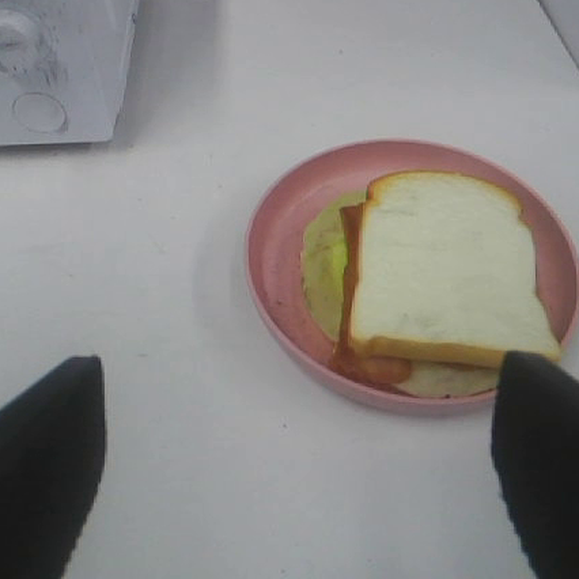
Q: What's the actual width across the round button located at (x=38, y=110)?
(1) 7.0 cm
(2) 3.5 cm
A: 2
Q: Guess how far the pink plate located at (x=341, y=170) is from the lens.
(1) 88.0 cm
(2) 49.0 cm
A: 2
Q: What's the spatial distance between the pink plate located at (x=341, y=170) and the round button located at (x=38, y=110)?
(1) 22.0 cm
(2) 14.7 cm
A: 1
